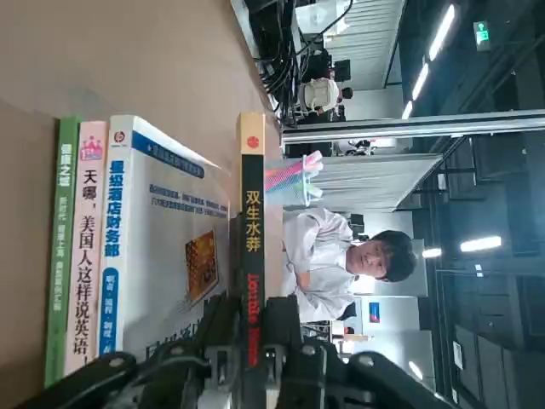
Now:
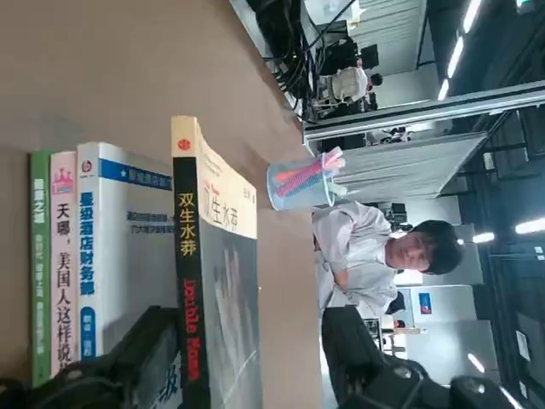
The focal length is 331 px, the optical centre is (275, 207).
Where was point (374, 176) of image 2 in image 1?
[337, 186]
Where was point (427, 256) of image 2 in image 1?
[385, 263]
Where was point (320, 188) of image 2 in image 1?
[299, 188]
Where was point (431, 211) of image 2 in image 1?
[387, 224]
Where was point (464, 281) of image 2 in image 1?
[411, 293]
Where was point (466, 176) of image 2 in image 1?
[420, 194]
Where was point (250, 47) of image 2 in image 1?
[244, 47]
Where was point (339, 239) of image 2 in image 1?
[304, 242]
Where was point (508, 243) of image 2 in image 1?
[453, 259]
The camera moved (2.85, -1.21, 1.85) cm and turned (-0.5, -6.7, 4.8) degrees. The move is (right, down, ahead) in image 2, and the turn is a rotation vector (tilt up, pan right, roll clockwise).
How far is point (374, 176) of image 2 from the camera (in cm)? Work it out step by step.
Same point in image 1: (337, 186)
Lens distortion: small
Corrected for the turn = (337, 186) rotated by (0.5, 6.7, -4.8) degrees = (376, 176)
Shift in x = 376 - 374 = 2 px, too small to triangulate
Depth by eye ~ 577.9 cm
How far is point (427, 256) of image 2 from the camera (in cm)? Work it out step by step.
Same point in image 1: (385, 263)
Lens distortion: small
Corrected for the turn = (385, 263) rotated by (0.5, 6.7, -4.8) degrees = (434, 251)
Shift in x = 434 - 427 = 7 px, too small to triangulate
Depth by eye ~ 123.7 cm
